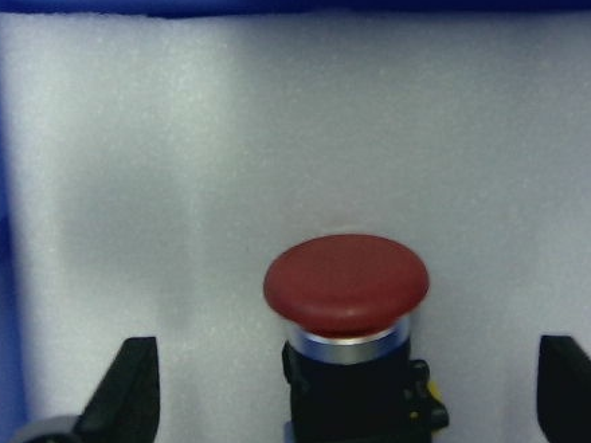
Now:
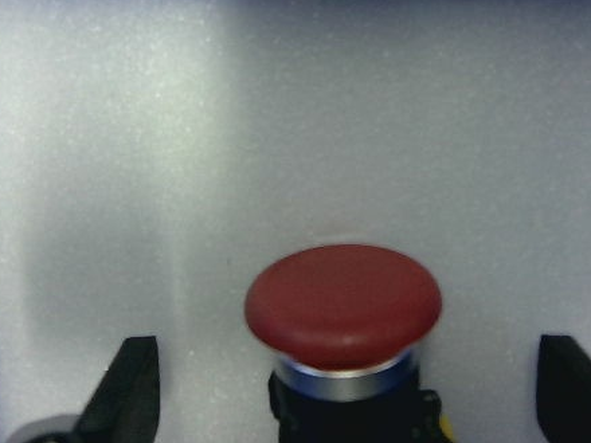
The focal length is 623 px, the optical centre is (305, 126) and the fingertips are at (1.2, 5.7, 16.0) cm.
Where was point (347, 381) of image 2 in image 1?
[350, 348]
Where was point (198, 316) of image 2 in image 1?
[219, 297]
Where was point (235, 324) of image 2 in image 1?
[252, 304]
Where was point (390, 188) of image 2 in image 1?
[385, 186]
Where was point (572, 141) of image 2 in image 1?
[541, 145]
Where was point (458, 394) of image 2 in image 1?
[444, 363]
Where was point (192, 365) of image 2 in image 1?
[214, 340]
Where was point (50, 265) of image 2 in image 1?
[92, 253]
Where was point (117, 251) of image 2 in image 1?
[150, 241]
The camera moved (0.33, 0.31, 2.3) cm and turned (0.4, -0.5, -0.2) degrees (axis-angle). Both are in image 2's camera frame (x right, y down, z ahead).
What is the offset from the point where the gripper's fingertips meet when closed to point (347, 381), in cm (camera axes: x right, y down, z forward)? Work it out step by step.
In image 1: (350, 348)
Lens distortion: small
Corrected for the turn = (350, 348) rotated by (-0.4, 0.5, 0.2) degrees = (355, 353)
Shift in y = 353 - 381 = -28 px
Pixels from centre = 353 - 126 = 227 px
Depth = (focal length · move down - pixels from centre · move ahead) / shift = (623 · 0.31 - 227 · 2.3) / (-28) = (193.13 - 522.1) / (-28) = -328.97 / (-28) = 11.7 cm
Right of the camera = (x - centre x) · depth / focal length = (347 - 305) · 11.7 / 623 = 0.8 cm
Down from the camera = (y - centre y) · depth / focal length = (381 - 126) · 11.7 / 623 = 4.8 cm
Offset = (right, down, depth) - fingertips = (0.8, 4.8, 11.7) - (1.2, 5.7, 16.0) = (-0.4, -0.9, -4.3) cm
Would closing now pinch that exact spot? maybe
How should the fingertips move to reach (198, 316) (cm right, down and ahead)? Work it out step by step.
In image 1: (219, 297)
Lens distortion: small
Corrected for the turn = (219, 297) rotated by (-0.4, 0.5, 0.2) degrees = (224, 301)
Shift in x = 224 - 198 = 26 px
Pixels from centre = 224 - 305 = -81 px
Depth = (focal length · move right - pixels from centre · move ahead) / shift = (623 · 0.33 - (-81) · 2.3) / 26 = (205.59 - (-186.3)) / 26 = 391.89 / 26 = 15.1 cm
Right of the camera = (x - centre x) · depth / focal length = (198 - 305) · 15.1 / 623 = -2.6 cm
Down from the camera = (y - centre y) · depth / focal length = (316 - 126) · 15.1 / 623 = 4.6 cm
Offset = (right, down, depth) - fingertips = (-2.6, 4.6, 15.1) - (1.2, 5.7, 16.0) = (-3.8, -1.1, -0.9) cm
Would closing now pinch that exact spot? maybe
